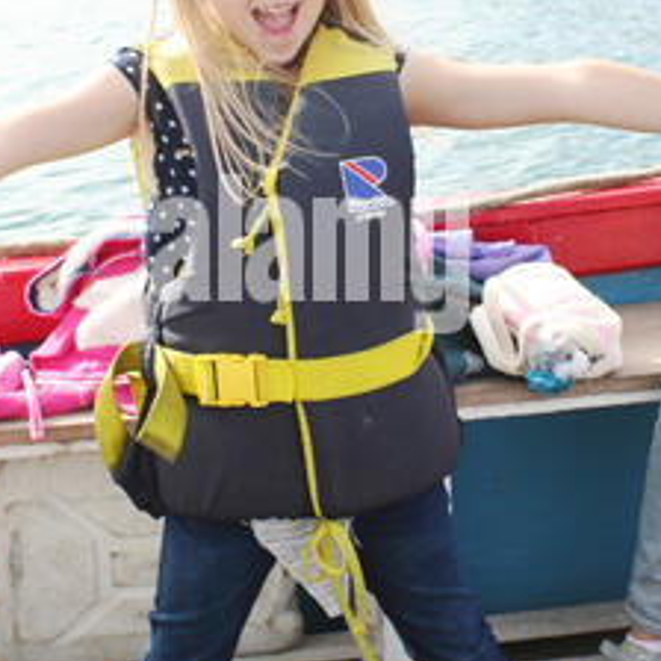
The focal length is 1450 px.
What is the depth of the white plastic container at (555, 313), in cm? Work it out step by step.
Opposite edges: (470, 320), (621, 320)
Actual size ~ 22.1 cm
Apparent size = 621 - 470 = 151 px
Distance from the camera = focal length * actual size / apparent size = 1450 * 22.1 / 151 = 212.2 cm
